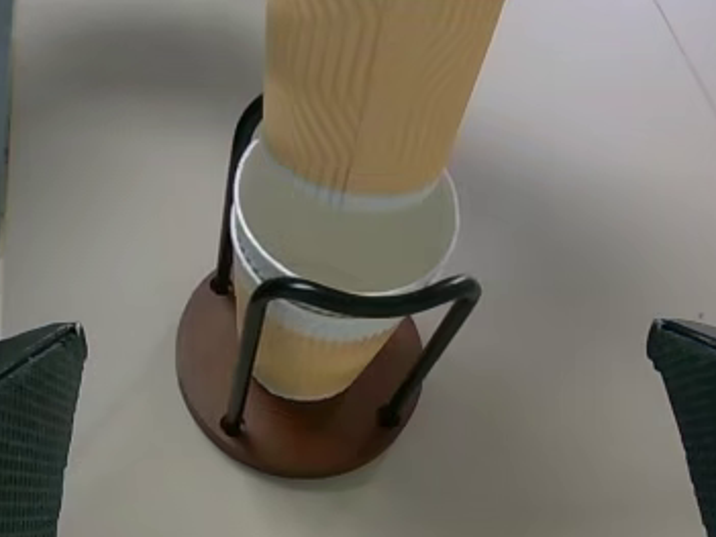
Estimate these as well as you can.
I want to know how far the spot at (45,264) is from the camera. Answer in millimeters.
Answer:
335
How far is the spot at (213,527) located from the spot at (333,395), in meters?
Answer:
0.068
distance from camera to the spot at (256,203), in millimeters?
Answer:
234
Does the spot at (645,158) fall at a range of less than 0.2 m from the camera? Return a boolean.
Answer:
false
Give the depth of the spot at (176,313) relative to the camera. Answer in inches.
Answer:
13.3
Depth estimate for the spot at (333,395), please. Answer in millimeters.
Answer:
318
